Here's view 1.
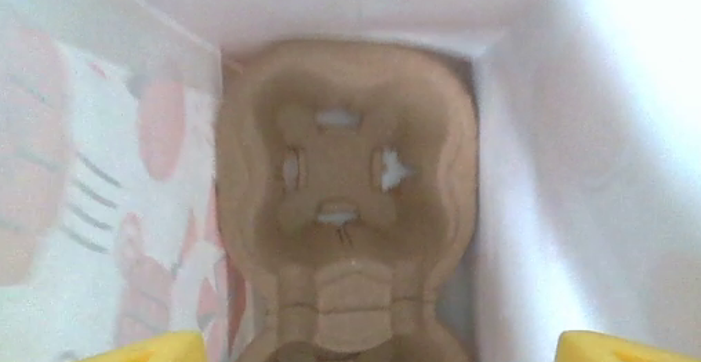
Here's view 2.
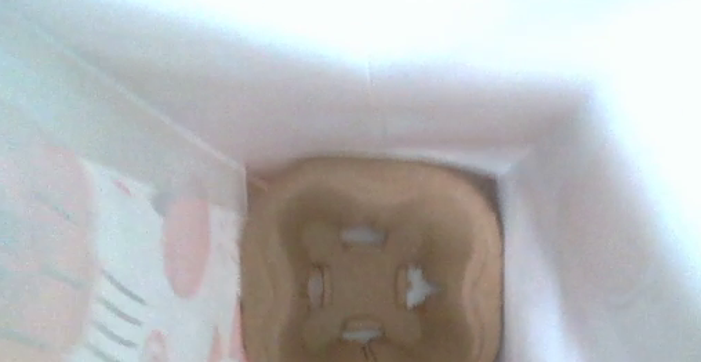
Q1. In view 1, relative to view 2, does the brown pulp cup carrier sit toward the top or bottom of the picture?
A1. Top.

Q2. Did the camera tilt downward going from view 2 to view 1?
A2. Yes.

